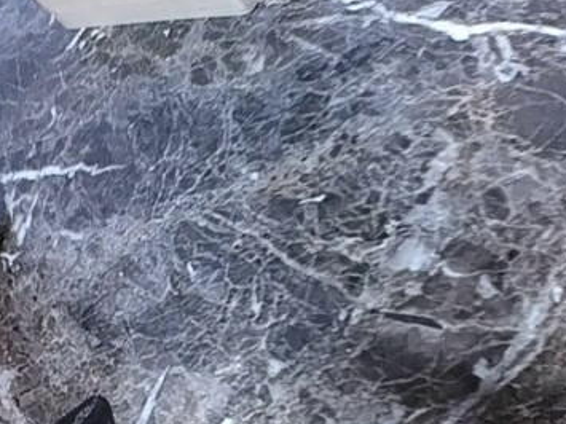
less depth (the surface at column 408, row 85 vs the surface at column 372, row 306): the surface at column 372, row 306
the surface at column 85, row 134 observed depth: 26.1cm
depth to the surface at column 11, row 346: 22.3cm
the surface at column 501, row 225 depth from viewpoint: 14.3cm
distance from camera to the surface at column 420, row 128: 16.9cm
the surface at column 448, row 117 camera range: 16.6cm
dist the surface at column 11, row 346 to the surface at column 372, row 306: 16.7cm
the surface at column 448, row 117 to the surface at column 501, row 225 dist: 4.2cm
